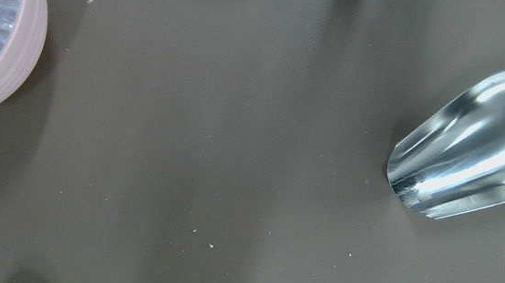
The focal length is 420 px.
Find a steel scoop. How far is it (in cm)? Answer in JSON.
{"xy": [471, 158], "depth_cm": 33.8}
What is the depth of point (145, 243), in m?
0.364
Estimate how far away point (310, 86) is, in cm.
37.1
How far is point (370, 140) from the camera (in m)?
0.365
